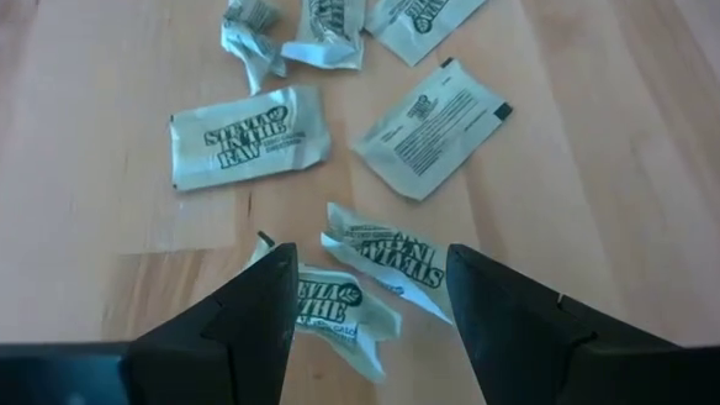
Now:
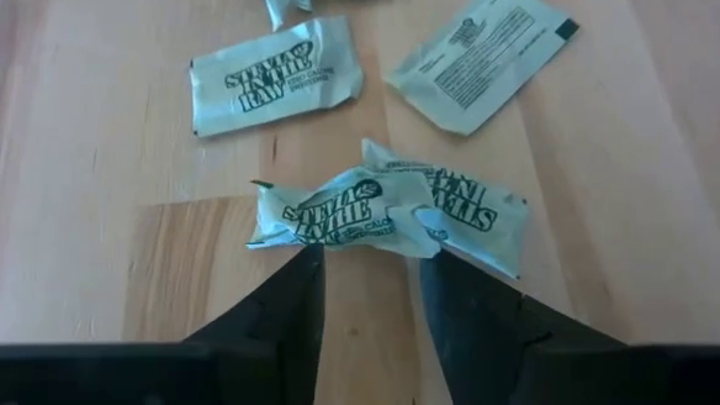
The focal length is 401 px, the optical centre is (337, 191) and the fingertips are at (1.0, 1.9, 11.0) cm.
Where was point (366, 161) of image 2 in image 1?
[331, 223]
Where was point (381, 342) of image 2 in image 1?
[343, 385]
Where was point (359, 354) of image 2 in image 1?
[321, 395]
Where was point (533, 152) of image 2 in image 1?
[474, 217]
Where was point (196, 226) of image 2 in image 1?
[173, 275]
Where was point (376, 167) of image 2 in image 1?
[341, 229]
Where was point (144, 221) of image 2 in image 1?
[122, 269]
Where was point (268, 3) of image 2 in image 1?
[247, 68]
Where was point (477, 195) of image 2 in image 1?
[428, 257]
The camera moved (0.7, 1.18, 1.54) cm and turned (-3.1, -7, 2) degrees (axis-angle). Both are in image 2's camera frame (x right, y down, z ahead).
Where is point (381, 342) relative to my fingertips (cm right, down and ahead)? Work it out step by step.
Match in image 1: (343, 385)
Lens distortion: small
Corrected for the turn = (343, 385) rotated by (3.1, 7, -2) degrees = (398, 360)
Disparity in y = 360 - 342 = 18 px
Pixels from centre = 360 - 191 = 169 px
Depth = (focal length * move down - pixels from centre * move ahead) / disparity = (401 * 1.18 - 169 * 1.54) / 18 = (473.18 - 260.26) / 18 = 212.92 / 18 = 11.8 cm
Right of the camera = (x - centre x) * depth / focal length = (381 - 337) * 11.8 / 401 = 1.3 cm
Down from the camera = (y - centre y) * depth / focal length = (342 - 191) * 11.8 / 401 = 4.4 cm
Offset = (right, down, depth) - fingertips = (1.3, 4.4, 11.8) - (1.0, 1.9, 11.0) = (0.3, 2.5, 0.8) cm
Between the fingers? no
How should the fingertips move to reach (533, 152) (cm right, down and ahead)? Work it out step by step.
Match in image 1: (474, 217)
Lens distortion: small
Corrected for the turn = (474, 217) rotated by (3.1, 7, -2) degrees = (532, 190)
Disparity in y = 190 - 152 = 38 px
Pixels from centre = 190 - 191 = -1 px
Depth = (focal length * move down - pixels from centre * move ahead) / disparity = (401 * 1.18 - (-1) * 1.54) / 38 = (473.18 - (-1.54)) / 38 = 474.72 / 38 = 12.5 cm
Right of the camera = (x - centre x) * depth / focal length = (533 - 337) * 12.5 / 401 = 6.1 cm
Down from the camera = (y - centre y) * depth / focal length = (152 - 191) * 12.5 / 401 = -1.2 cm
Offset = (right, down, depth) - fingertips = (6.1, -1.2, 12.5) - (1.0, 1.9, 11.0) = (5.1, -3.1, 1.5) cm
Between the fingers? no
